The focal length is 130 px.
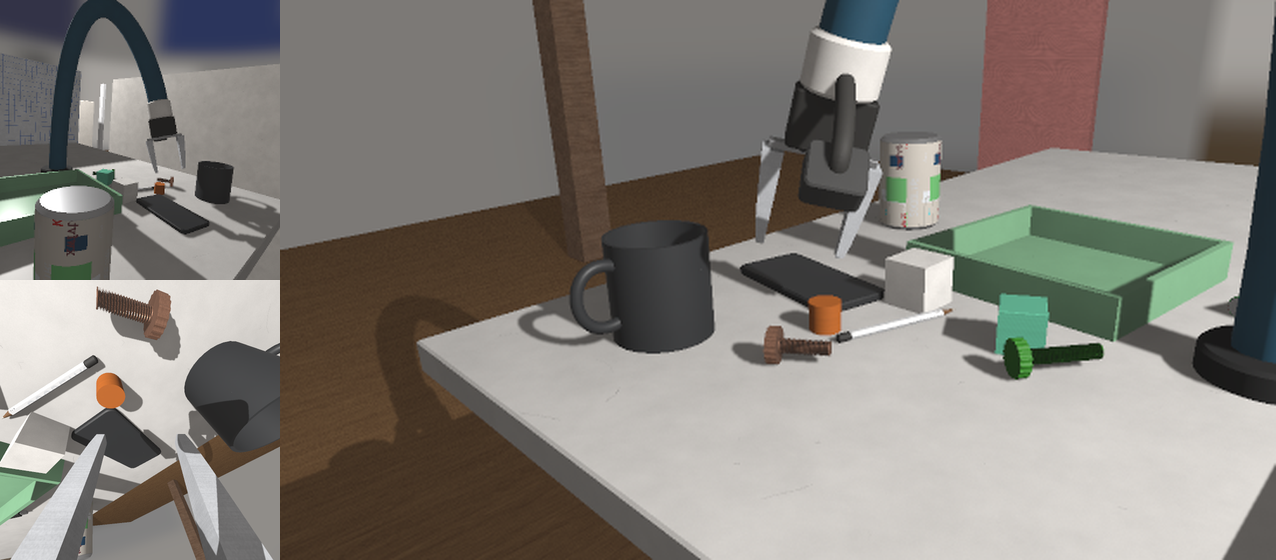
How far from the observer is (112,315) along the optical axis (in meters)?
0.105

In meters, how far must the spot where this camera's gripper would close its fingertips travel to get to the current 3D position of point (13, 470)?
0.159

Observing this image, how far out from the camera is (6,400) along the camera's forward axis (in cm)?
12.9

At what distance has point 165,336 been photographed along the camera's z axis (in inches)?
4.89

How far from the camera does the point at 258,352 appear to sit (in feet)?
0.381

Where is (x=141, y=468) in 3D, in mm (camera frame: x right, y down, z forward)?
(4, 109, 299)

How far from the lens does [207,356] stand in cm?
14.1

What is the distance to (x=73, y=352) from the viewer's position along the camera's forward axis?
0.115 meters

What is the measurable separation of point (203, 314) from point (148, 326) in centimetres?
5.8

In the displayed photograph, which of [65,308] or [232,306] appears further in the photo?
[232,306]

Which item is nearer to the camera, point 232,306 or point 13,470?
point 232,306

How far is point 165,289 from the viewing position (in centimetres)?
10.2

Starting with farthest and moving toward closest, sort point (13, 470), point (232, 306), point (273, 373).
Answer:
1. point (13, 470)
2. point (232, 306)
3. point (273, 373)

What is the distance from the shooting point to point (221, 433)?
0.125m

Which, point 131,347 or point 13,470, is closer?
point 131,347

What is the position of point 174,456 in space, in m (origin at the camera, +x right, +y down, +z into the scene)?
(0.078, 0.083, 0.298)

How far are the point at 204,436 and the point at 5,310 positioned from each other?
0.999 feet

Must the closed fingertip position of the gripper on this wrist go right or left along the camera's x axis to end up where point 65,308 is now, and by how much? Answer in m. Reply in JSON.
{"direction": "left", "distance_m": 0.055}

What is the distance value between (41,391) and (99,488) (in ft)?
0.890

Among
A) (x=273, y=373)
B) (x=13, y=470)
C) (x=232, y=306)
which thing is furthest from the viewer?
(x=13, y=470)

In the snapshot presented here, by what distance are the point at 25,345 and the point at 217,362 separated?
168 mm

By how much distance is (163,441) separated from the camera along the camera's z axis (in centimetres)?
24.6

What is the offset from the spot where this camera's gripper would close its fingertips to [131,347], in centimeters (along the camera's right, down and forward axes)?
(-0.8, -8.4, 0.9)

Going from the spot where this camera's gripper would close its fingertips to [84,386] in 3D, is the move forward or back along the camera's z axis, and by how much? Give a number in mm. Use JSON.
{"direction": "forward", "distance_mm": 24}

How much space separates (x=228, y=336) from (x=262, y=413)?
96 millimetres

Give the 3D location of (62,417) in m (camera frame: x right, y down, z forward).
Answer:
(-0.093, -0.003, 0.157)

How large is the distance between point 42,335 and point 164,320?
94mm
